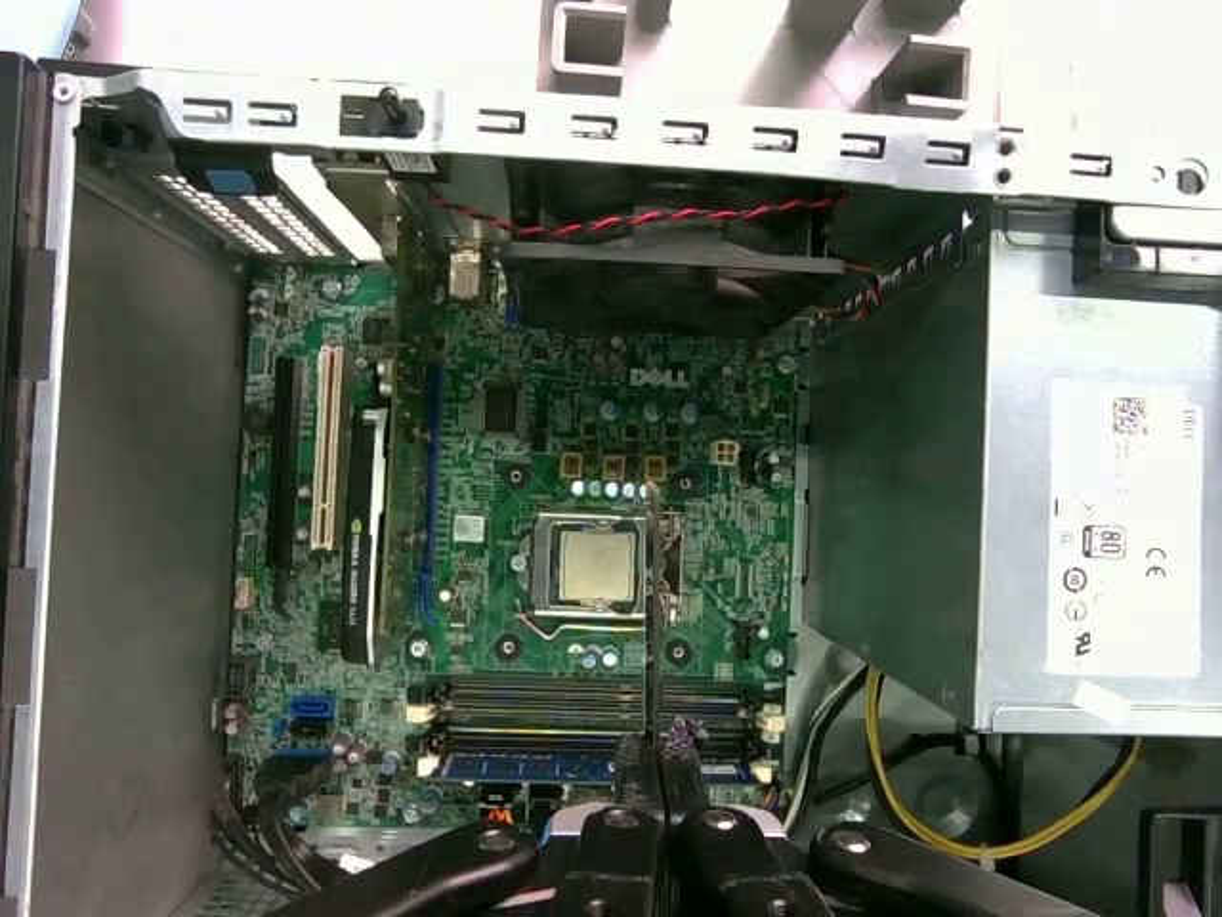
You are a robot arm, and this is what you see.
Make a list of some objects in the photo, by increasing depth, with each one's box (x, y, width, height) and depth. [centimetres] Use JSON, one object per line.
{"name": "black cooling fan", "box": [502, 162, 342, 174], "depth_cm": 21.7}
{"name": "yellow cable", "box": [865, 669, 277, 191], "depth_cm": 26.8}
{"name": "green motherboard", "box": [218, 246, 586, 581], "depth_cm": 33.3}

